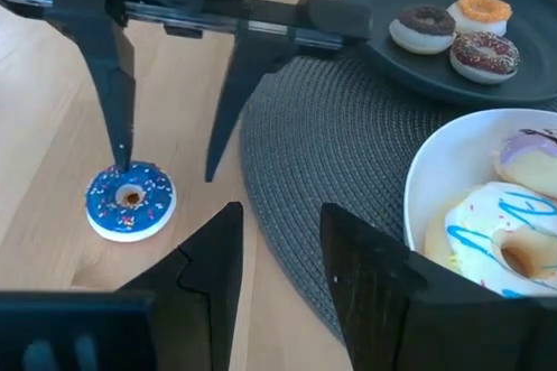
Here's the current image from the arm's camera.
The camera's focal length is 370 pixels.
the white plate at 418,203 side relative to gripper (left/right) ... right
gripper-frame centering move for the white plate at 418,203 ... 8.7 cm right, then 3.4 cm down
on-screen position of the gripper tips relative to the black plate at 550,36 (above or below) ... below
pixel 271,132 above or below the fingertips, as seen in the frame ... above
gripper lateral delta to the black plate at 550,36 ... 23.5 cm right
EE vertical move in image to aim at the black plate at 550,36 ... up
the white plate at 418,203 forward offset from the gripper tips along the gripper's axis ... 9.1 cm
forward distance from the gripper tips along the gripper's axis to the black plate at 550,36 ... 21.7 cm
